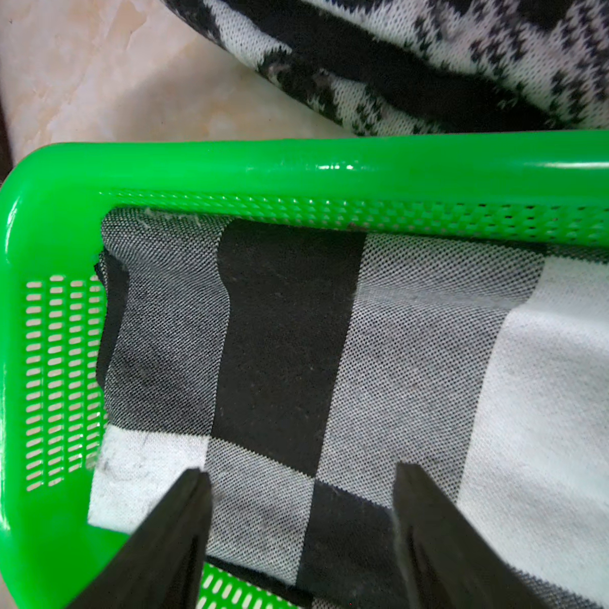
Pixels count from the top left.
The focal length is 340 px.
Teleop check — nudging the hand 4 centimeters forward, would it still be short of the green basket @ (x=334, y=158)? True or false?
True
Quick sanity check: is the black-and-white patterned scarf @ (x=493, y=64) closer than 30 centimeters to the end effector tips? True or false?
True
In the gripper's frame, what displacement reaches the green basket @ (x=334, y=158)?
1.3 centimeters right, 7.6 centimeters up and 7.0 centimeters forward
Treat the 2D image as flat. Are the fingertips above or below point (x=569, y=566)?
Above
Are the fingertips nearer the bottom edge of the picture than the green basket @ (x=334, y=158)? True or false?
True
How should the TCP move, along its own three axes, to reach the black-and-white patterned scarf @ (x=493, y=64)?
8.9 centimeters right, 10.9 centimeters up and 12.3 centimeters forward
